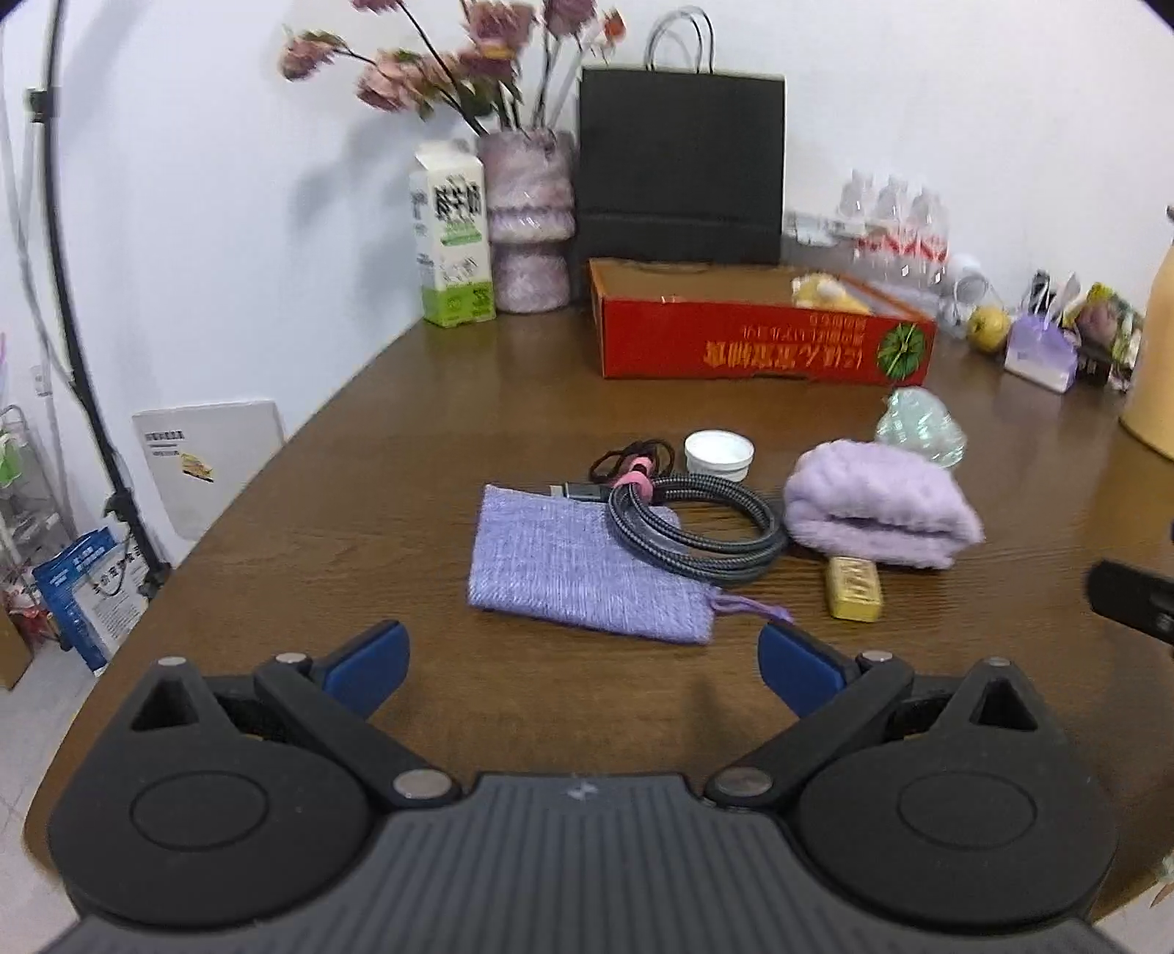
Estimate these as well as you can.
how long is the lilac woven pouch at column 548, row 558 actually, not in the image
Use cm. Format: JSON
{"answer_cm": 10.8}
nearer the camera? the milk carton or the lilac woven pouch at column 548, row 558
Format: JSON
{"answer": "lilac woven pouch"}
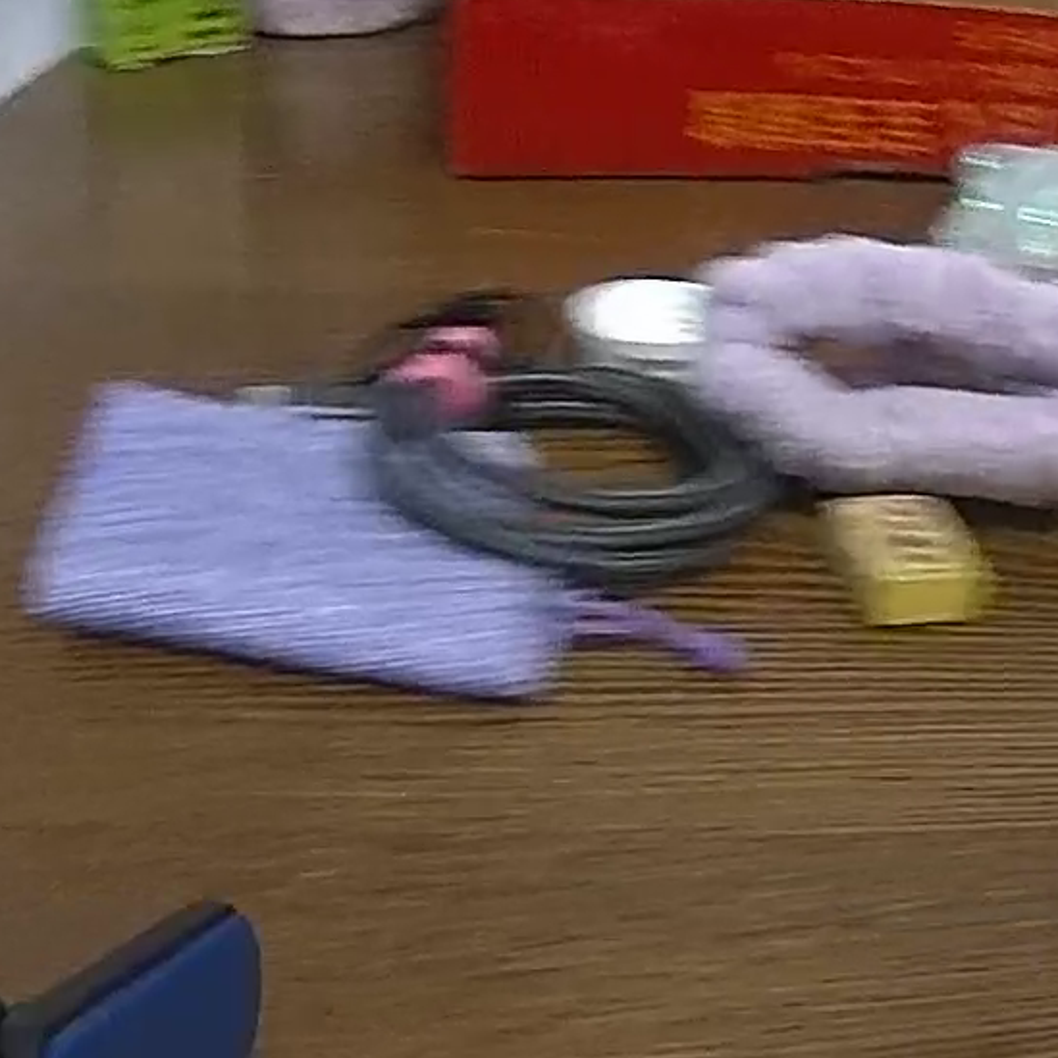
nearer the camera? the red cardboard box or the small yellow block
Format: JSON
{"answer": "small yellow block"}
